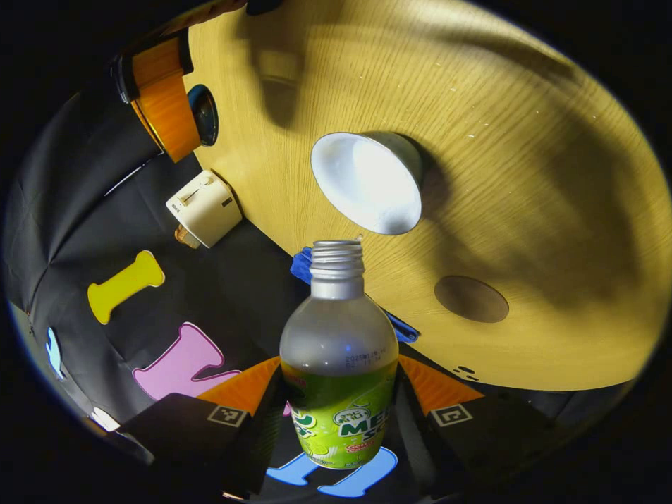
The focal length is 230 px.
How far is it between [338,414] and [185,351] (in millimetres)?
451

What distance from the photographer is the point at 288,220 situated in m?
0.40

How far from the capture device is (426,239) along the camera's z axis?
20.7cm

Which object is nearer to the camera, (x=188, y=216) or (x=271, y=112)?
(x=271, y=112)

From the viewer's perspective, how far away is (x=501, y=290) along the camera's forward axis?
0.604 feet

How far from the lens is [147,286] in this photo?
0.42 m

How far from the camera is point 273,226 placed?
1.545 feet

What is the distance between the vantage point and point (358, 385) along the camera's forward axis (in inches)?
3.34

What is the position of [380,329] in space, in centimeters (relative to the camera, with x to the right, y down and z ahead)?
(2.1, 4.1, 9.8)

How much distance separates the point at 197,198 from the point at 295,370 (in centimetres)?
48.1

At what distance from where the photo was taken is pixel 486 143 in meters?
0.10

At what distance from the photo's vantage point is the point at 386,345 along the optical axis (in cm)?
9.5

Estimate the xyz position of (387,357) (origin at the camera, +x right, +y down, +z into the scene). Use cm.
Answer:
(2.4, 5.6, 9.4)

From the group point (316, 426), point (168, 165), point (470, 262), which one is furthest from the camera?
point (168, 165)

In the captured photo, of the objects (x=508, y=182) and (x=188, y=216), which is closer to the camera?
(x=508, y=182)

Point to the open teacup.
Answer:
(367,184)

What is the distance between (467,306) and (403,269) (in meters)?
0.10

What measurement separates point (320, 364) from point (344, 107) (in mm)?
194

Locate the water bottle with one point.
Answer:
(340,352)
